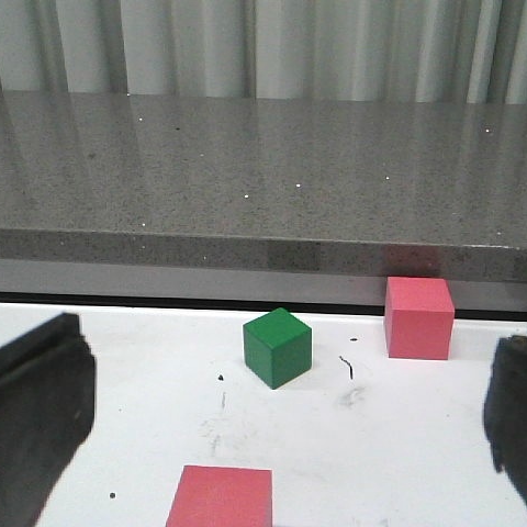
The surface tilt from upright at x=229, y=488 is 88 deg.
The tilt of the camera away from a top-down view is 59 deg.
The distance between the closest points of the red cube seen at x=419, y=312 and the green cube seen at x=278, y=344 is 7.9 centimeters.
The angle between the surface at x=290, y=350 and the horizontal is 88 deg.
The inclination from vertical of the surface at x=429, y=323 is 0 deg.
